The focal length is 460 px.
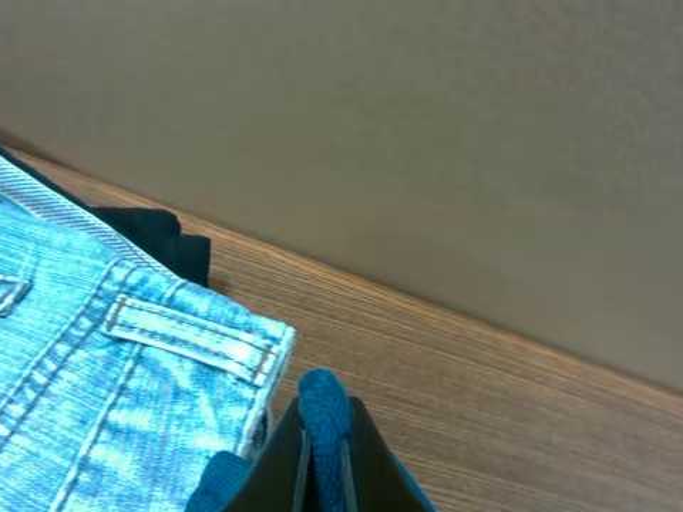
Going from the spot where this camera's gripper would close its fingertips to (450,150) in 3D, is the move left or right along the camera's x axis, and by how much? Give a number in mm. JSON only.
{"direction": "right", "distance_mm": 54}

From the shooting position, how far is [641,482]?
279 mm

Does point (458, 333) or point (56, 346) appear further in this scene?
point (458, 333)

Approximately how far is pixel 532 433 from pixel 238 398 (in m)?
0.22

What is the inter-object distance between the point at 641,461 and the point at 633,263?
0.14 m

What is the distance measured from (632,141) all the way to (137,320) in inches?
8.03

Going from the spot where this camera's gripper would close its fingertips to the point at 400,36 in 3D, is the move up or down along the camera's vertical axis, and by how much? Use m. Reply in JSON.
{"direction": "up", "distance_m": 0.121}

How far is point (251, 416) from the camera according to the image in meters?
0.13

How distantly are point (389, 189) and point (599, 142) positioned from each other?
9.7cm

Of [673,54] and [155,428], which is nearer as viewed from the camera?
[155,428]

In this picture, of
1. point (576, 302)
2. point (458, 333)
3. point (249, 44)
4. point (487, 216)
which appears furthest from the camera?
point (458, 333)

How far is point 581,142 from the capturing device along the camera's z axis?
0.20m

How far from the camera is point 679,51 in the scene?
6.56 inches

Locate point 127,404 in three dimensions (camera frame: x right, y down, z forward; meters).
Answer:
(-0.059, 0.041, 0.125)

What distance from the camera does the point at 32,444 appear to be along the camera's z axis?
118 millimetres

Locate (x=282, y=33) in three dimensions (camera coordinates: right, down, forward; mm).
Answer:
(-25, -92, 190)

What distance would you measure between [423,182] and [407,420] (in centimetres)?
12.9

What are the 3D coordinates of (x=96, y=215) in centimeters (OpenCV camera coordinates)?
(-12.0, -2.0, 22.2)

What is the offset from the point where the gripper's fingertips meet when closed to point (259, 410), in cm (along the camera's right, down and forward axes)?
(-1.9, 0.9, 3.2)

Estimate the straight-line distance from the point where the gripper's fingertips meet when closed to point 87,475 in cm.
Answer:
6.8

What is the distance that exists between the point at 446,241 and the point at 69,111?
21.8 cm

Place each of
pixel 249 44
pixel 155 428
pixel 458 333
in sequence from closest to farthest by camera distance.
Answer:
pixel 155 428, pixel 249 44, pixel 458 333

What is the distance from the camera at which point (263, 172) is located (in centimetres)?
25.0

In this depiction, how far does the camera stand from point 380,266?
0.29m

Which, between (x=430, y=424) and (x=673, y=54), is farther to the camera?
(x=430, y=424)

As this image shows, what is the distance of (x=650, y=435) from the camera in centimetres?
30.4

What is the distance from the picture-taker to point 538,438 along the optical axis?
0.28 meters
